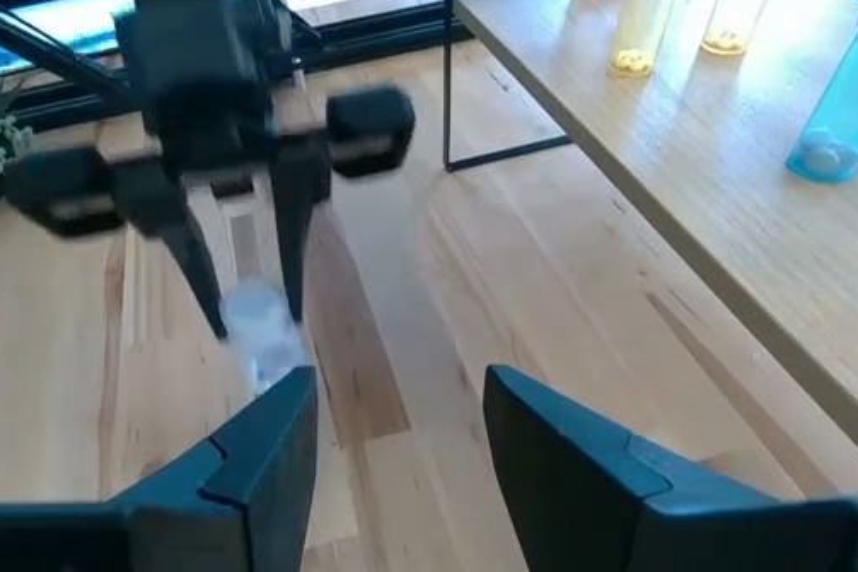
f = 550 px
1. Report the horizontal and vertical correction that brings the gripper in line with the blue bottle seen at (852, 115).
Right by 168 mm, up by 46 mm
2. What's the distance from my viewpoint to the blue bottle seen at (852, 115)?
About 198 mm
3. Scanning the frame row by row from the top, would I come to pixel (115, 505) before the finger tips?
No
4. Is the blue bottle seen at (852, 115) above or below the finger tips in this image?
Above
